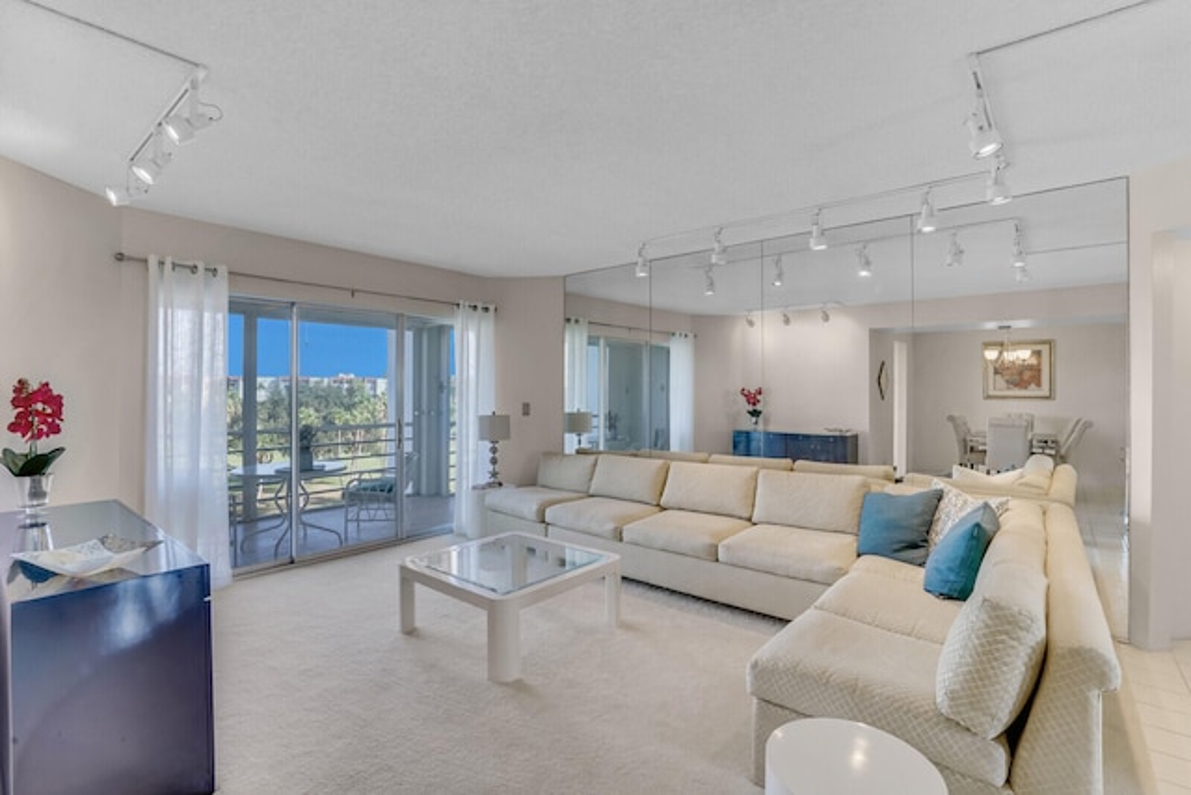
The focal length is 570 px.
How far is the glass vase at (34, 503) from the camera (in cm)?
270.7
